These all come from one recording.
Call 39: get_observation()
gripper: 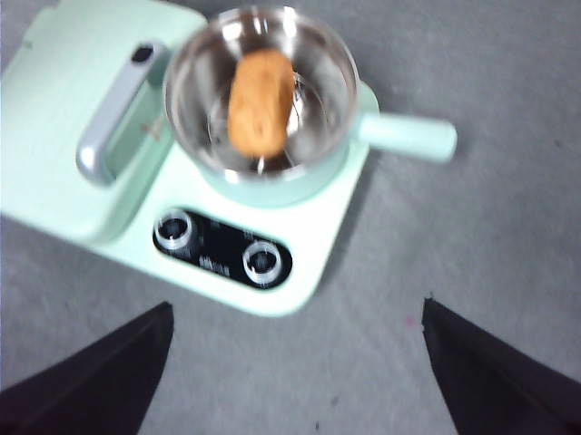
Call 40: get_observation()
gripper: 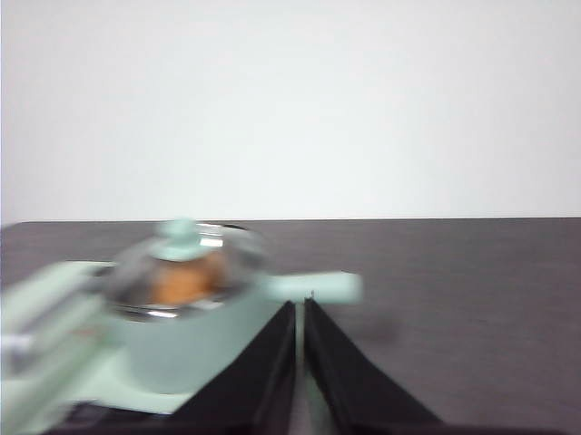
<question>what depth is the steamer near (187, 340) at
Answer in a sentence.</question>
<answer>The camera sees the steamer near (187, 340) at a depth of 0.339 meters.</answer>
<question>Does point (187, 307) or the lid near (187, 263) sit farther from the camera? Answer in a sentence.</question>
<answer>Of point (187, 307) and the lid near (187, 263), the more distant from the viewpoint is the lid near (187, 263).</answer>
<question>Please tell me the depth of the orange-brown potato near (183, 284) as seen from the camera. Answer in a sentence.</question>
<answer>Measured from the camera, the orange-brown potato near (183, 284) is 0.379 meters away.</answer>
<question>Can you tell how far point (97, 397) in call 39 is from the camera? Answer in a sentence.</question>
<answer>The camera is separated from point (97, 397) in call 39 by 0.084 meters.</answer>
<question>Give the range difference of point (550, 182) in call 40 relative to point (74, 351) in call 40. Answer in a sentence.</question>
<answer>How much farther point (550, 182) in call 40 is than point (74, 351) in call 40 from the camera: 0.295 meters.</answer>
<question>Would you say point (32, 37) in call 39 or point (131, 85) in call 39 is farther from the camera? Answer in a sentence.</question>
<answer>Given point (32, 37) in call 39 and point (131, 85) in call 39, the farther one from the lens is point (32, 37) in call 39.</answer>
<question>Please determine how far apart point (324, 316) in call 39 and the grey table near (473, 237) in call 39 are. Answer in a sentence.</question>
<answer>The direct distance between point (324, 316) in call 39 and the grey table near (473, 237) in call 39 works out to 0.177 meters.</answer>
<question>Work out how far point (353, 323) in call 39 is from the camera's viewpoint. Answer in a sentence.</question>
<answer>Point (353, 323) in call 39 is at a depth of 0.409 meters.</answer>
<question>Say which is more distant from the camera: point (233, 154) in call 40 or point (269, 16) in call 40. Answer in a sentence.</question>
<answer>Comparing how far point (233, 154) in call 40 and point (269, 16) in call 40 are from the camera, the farther is point (233, 154) in call 40.</answer>
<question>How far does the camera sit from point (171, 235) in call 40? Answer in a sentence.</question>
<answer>Along the camera's viewing axis, point (171, 235) in call 40 is 0.376 meters out.</answer>
